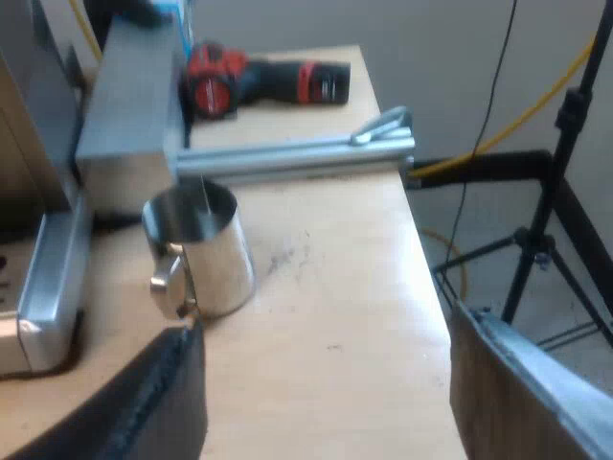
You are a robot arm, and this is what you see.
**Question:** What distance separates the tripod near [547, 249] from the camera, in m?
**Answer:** About 1.106m.

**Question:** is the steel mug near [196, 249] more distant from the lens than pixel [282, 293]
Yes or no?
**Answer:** No.

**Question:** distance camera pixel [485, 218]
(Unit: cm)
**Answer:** About 166.4cm.

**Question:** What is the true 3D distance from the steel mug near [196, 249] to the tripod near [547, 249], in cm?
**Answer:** About 85.7cm.

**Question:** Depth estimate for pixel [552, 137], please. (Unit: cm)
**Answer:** About 158.2cm.

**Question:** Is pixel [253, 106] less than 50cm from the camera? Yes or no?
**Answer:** No.

